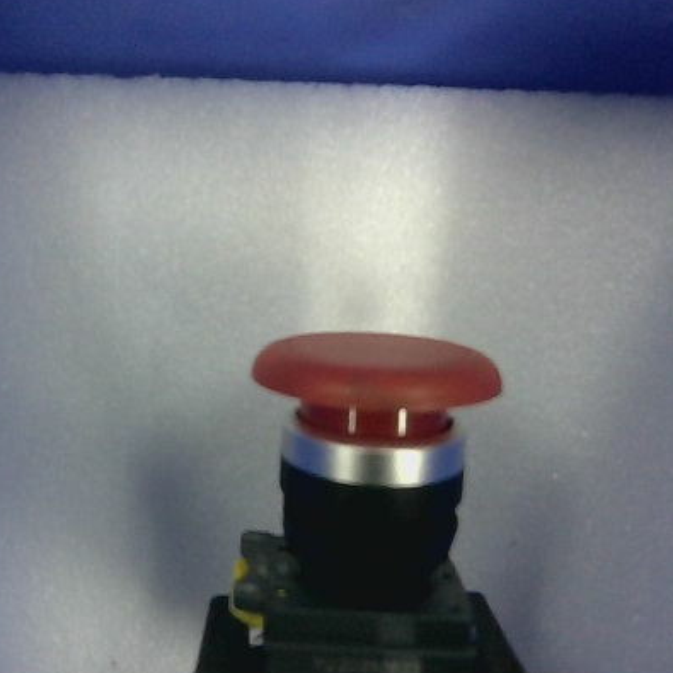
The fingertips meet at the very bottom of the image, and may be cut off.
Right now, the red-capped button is 65 mm from the gripper tips.
